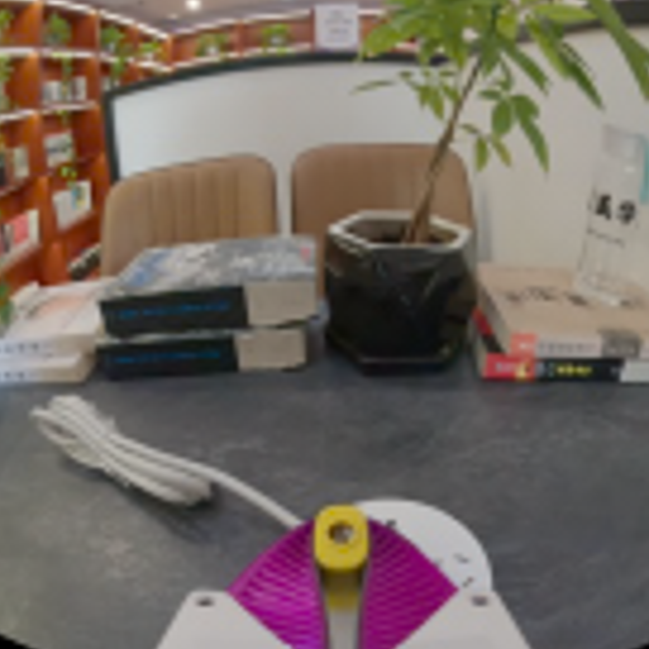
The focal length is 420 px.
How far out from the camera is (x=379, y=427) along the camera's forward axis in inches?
12.04

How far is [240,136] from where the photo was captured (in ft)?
4.233

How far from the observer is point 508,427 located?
0.294 m

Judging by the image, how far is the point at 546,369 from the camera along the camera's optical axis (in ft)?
1.087

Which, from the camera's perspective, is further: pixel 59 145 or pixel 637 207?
pixel 59 145

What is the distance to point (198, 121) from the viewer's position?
1260 mm

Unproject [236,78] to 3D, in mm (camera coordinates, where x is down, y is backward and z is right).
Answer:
(-824, -1192, -294)

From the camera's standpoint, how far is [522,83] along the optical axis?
2.140 feet

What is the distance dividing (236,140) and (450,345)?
1.212 m

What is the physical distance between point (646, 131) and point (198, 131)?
130.9cm

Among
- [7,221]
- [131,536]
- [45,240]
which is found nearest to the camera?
[131,536]

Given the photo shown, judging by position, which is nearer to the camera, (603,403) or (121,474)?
(121,474)

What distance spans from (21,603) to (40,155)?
104.29 inches

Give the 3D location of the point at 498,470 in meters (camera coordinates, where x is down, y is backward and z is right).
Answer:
(0.098, -0.258, 0.120)

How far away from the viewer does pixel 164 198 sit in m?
0.835

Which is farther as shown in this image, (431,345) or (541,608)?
(431,345)

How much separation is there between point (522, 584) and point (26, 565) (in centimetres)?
31.7

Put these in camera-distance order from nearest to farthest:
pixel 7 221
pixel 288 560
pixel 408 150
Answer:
1. pixel 288 560
2. pixel 408 150
3. pixel 7 221

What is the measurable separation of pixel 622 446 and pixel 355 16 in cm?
147.8

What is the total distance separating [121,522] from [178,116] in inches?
54.21

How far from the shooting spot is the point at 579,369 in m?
0.327

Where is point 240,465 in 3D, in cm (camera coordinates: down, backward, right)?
(9.8, -27.9, -5.9)

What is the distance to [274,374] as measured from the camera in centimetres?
37.3
